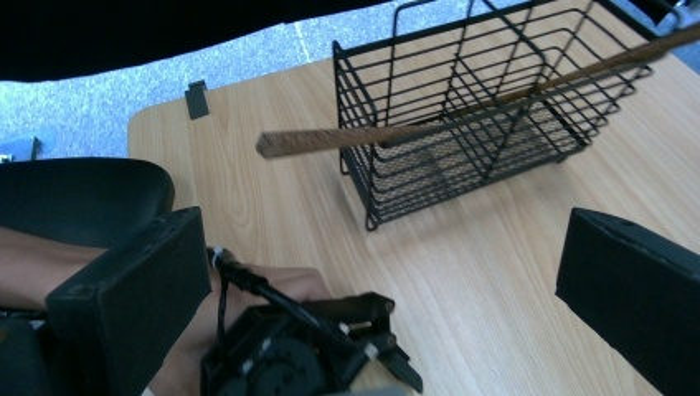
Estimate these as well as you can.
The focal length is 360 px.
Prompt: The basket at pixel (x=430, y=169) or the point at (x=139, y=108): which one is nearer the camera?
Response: The basket at pixel (x=430, y=169).

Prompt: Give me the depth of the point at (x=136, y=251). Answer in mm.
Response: 65 mm.

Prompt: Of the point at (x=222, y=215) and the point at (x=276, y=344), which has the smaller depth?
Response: The point at (x=276, y=344).

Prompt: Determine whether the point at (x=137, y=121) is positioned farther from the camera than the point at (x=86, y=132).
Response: No.

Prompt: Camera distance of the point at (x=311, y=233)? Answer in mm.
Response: 311 mm.

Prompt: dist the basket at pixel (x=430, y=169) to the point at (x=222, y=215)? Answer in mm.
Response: 196 mm.

